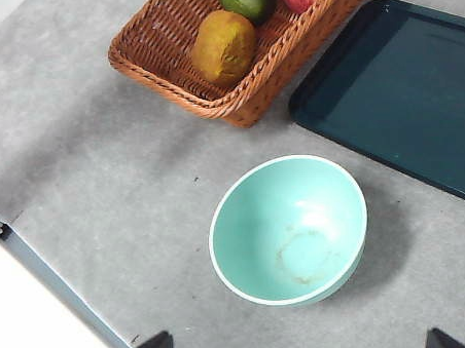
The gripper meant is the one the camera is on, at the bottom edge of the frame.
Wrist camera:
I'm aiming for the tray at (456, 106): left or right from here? right
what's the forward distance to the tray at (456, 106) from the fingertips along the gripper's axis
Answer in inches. 12.0 inches
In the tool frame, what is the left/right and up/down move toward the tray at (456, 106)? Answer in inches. right 5.2 inches; up 1.2 inches
